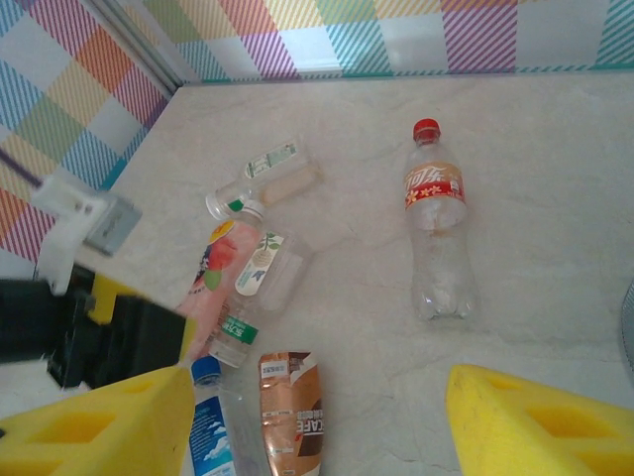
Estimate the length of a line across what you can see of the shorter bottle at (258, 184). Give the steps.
True size ≈ 15.9 cm
Edge pixels: (209, 211), (310, 157)
Size in pixels = sqrt((310 - 209)^2 + (211 - 157)^2) = 115 px
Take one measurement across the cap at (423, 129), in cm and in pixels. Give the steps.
True size ≈ 2.9 cm
Edge pixels: (414, 130), (439, 128)
Size in pixels = sqrt((439 - 414)^2 + (130 - 128)^2) = 25 px
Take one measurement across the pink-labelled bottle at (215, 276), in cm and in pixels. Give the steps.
True size ≈ 4.7 cm
Edge pixels: (199, 269), (234, 285)
Size in pixels = sqrt((234 - 199)^2 + (285 - 269)^2) = 38 px
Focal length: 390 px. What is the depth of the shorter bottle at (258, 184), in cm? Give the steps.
Depth = focal length * true size / size in pixels = 390 * 15.9 / 115 = 53.9 cm
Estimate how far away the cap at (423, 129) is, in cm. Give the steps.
Depth = focal length * true size / size in pixels = 390 * 2.9 / 25 = 45.2 cm
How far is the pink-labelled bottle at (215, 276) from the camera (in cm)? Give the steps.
Depth = focal length * true size / size in pixels = 390 * 4.7 / 38 = 48.2 cm
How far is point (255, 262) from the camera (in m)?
0.438
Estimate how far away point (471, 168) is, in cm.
45.7
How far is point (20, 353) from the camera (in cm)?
24.5
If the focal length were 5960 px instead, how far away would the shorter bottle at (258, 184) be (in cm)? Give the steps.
Depth = focal length * true size / size in pixels = 5960 * 15.9 / 115 = 824.0 cm
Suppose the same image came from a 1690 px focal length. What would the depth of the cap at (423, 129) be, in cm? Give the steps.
Depth = focal length * true size / size in pixels = 1690 * 2.9 / 25 = 196.0 cm
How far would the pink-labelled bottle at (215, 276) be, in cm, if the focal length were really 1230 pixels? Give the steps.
Depth = focal length * true size / size in pixels = 1230 * 4.7 / 38 = 152.1 cm
